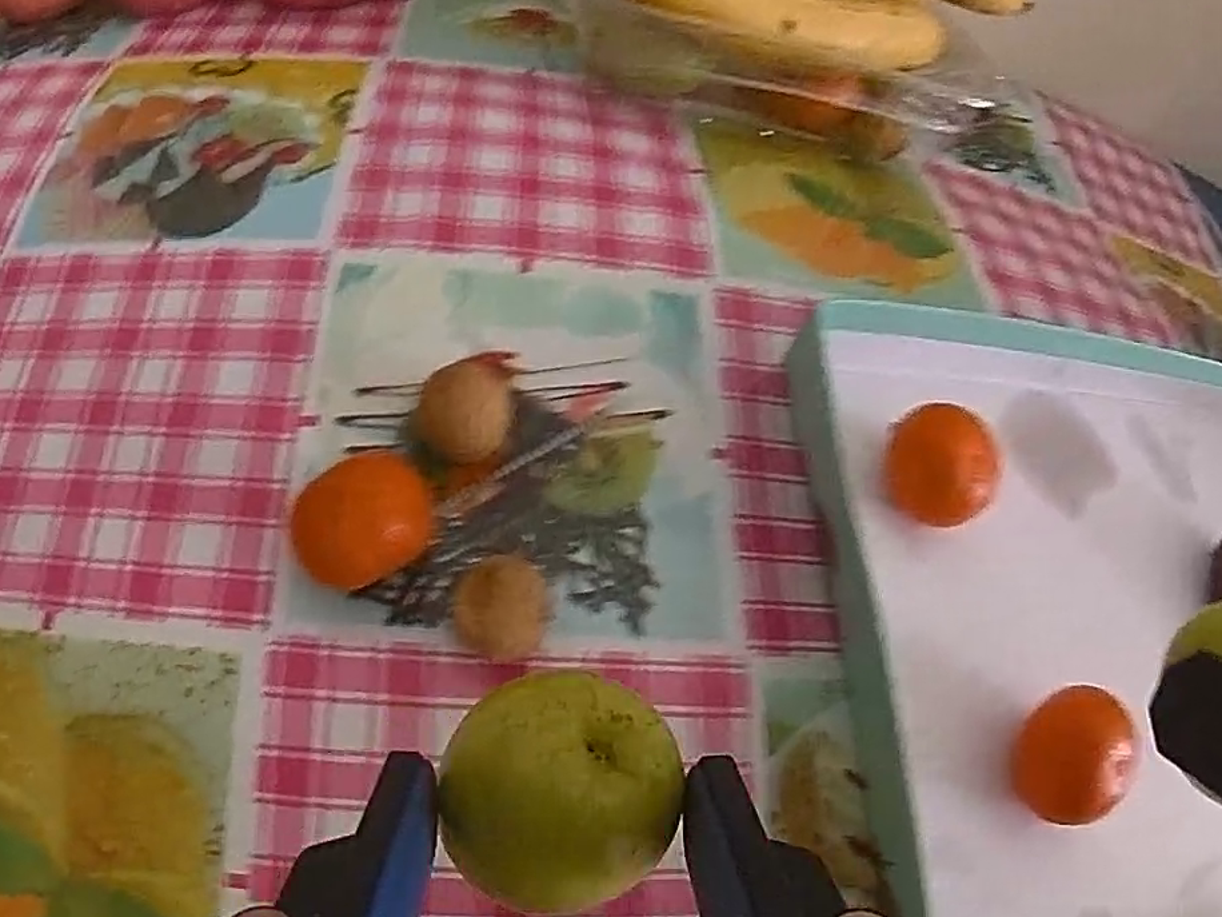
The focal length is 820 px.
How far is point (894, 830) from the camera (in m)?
0.178
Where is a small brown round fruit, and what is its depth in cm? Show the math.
Position in the image: (503, 597)
Edge pixels: (501, 555), (501, 660)
Span in pixels = 660 − 555 = 105 px
Physical span ≈ 2.4 cm
Depth = focal length × physical span / span in pixels = 820 × 2.4 / 105 = 18.7 cm
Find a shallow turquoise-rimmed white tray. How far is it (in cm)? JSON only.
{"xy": [1139, 453], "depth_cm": 26.1}
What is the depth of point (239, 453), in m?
0.212
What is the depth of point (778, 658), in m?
0.212
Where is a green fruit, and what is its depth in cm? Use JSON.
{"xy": [562, 777], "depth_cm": 10.6}
